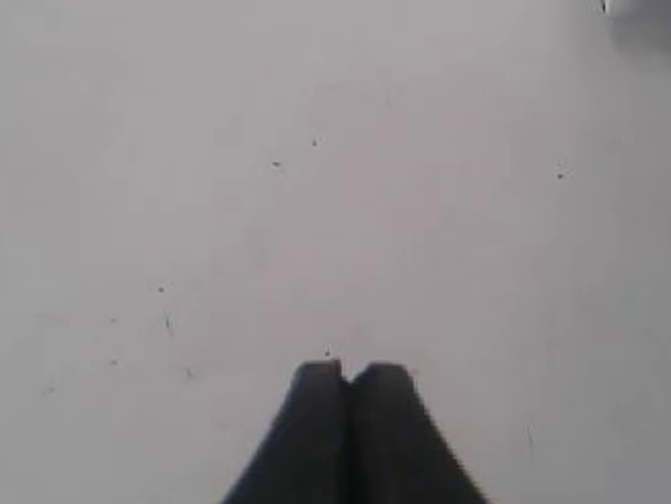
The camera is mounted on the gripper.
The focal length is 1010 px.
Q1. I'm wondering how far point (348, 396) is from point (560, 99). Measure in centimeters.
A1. 24.5

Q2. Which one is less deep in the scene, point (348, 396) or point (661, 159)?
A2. point (348, 396)

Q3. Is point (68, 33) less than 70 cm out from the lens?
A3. Yes

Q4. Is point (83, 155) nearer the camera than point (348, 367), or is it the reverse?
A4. point (348, 367)

